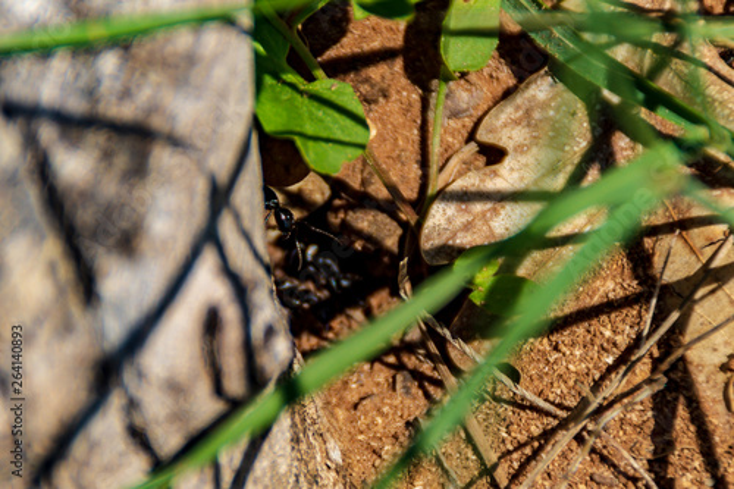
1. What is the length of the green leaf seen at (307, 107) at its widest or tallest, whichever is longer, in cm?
2.4 cm
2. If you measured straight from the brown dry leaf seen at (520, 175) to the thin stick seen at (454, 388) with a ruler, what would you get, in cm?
3.6 cm
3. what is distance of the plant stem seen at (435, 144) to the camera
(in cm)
13.7 cm
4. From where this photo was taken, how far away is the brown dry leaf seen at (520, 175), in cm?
13.7 cm
